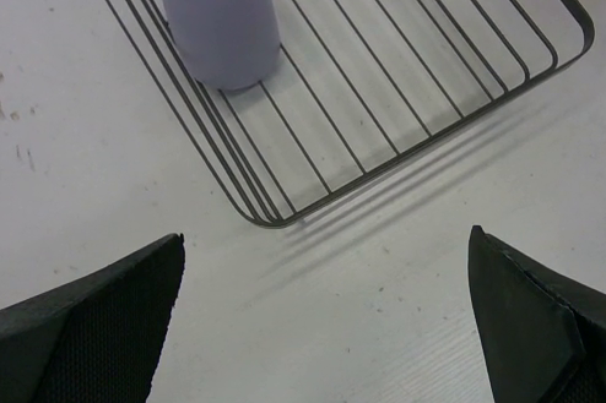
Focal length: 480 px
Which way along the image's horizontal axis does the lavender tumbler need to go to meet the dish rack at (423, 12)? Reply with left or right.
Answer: right
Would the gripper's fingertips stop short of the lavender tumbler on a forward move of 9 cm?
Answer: yes
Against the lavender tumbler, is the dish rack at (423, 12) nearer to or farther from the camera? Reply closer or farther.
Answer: farther
